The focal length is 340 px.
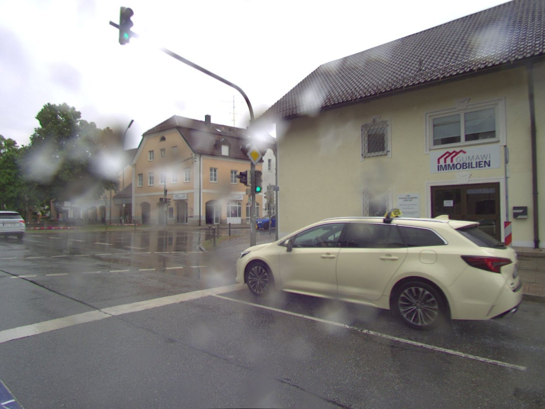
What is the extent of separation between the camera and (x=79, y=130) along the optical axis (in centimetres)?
3535

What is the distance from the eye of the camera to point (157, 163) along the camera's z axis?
41.5 m

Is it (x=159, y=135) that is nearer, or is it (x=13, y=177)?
(x=159, y=135)

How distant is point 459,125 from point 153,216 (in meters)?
36.3

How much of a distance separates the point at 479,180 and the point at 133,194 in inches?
1609

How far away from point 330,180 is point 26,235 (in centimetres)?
1620

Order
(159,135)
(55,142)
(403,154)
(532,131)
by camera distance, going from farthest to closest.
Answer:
(159,135), (55,142), (403,154), (532,131)

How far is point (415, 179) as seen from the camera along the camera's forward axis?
13.8m

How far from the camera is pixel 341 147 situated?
623 inches

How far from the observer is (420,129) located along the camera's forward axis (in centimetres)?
1366

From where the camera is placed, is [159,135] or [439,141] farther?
[159,135]

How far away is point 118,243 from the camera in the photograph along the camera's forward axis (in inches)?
1877

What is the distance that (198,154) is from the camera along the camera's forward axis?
37.2 m

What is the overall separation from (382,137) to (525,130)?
4.91m

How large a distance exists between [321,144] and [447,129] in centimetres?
528

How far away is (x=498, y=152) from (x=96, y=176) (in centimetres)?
3675

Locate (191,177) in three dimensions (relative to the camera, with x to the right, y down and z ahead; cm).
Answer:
(-922, -302, 3802)

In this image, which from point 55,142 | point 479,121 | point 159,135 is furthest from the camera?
point 159,135

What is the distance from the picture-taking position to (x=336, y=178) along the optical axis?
15.9 meters

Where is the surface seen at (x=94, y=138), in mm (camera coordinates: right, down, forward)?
(-19691, -7042, 36304)

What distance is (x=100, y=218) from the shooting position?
49287mm

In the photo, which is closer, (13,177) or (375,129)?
(375,129)

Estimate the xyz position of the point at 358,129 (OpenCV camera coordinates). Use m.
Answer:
(3.76, -3.20, 15.23)
